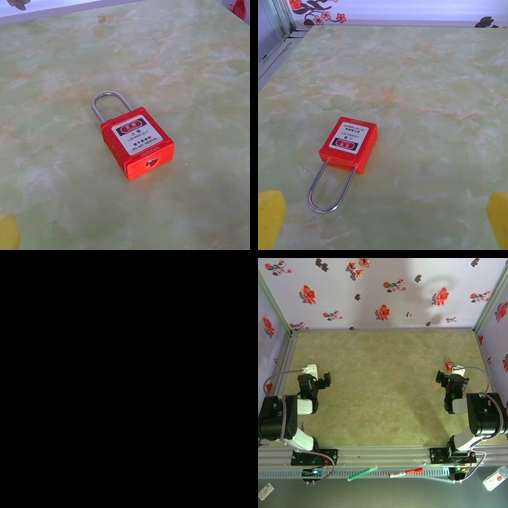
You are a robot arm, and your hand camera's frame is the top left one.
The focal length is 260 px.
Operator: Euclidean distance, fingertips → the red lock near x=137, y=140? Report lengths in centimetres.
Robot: 9.3
